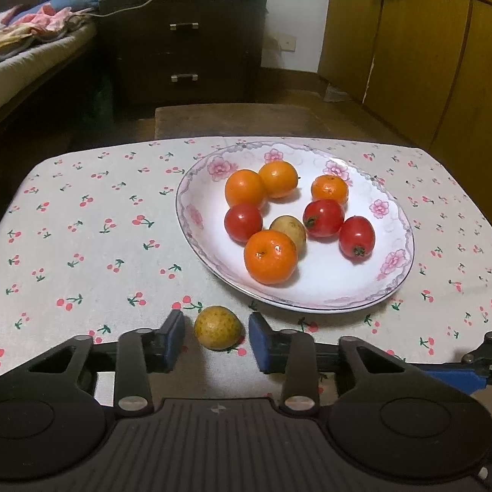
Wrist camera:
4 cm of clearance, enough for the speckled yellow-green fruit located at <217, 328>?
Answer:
Yes.
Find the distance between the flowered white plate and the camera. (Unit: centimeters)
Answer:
18.5
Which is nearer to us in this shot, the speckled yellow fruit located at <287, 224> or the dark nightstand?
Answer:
speckled yellow fruit
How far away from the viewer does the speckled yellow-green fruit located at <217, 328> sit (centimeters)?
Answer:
14.9
